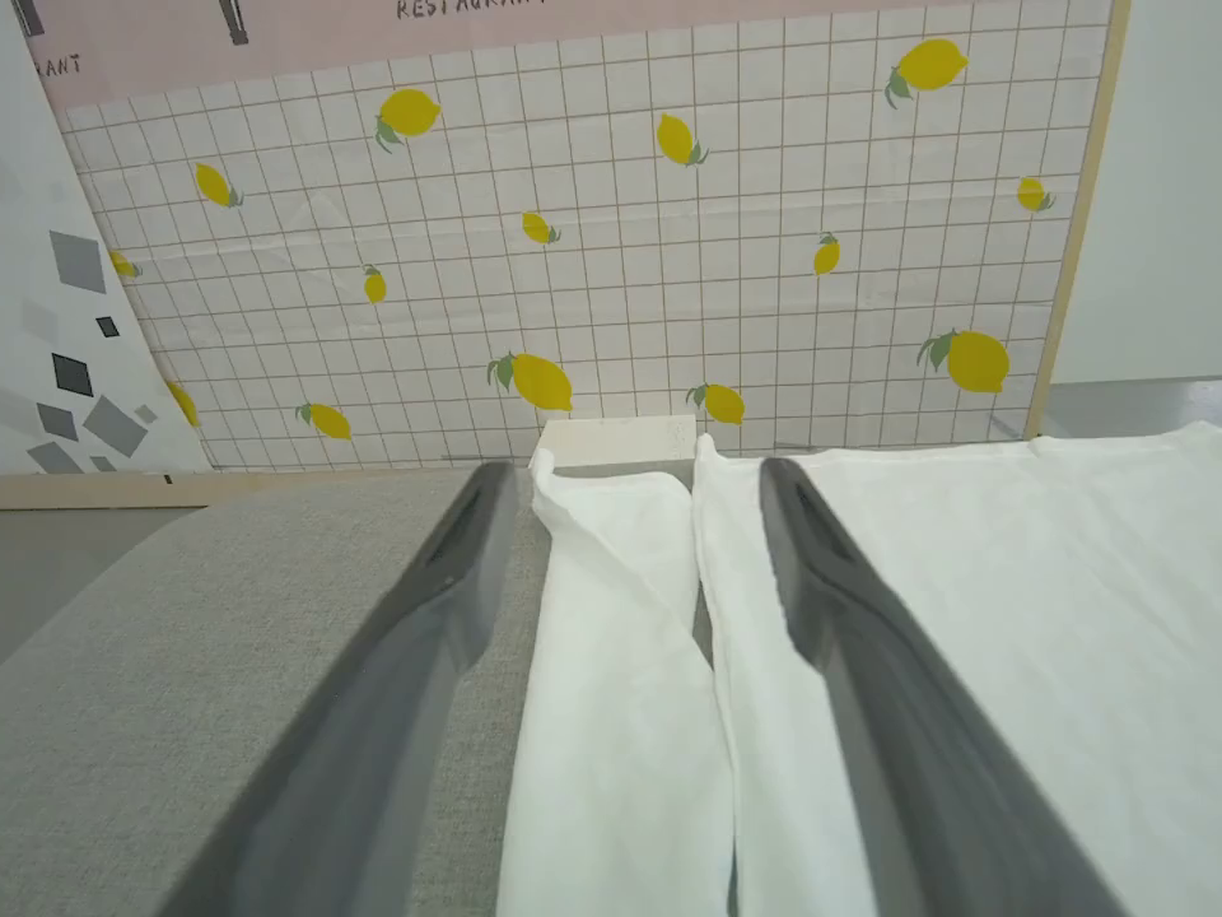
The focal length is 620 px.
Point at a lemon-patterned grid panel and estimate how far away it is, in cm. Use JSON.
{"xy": [589, 242], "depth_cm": 79.1}
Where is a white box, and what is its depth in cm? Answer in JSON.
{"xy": [618, 436], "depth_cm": 86.7}
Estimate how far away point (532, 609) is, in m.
0.26
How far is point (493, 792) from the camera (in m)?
0.19
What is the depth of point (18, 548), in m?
1.02
